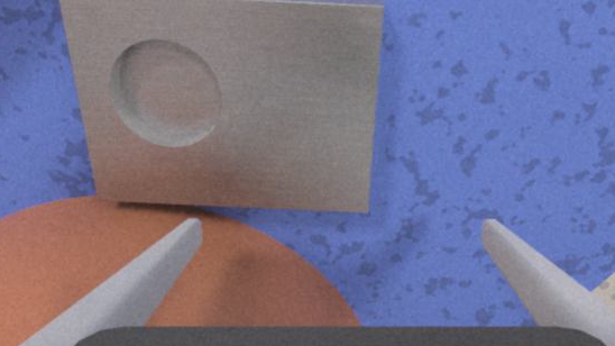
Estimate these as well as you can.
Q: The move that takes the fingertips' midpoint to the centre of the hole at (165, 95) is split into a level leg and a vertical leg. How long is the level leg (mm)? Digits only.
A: 68
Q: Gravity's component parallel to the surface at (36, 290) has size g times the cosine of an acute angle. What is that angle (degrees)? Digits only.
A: 0
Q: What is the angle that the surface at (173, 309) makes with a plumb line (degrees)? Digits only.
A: 0
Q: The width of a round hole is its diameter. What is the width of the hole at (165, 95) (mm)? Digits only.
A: 36
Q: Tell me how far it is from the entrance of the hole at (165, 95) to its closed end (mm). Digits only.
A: 8
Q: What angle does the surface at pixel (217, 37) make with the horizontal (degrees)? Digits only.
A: 0
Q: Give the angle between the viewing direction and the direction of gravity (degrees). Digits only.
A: 28
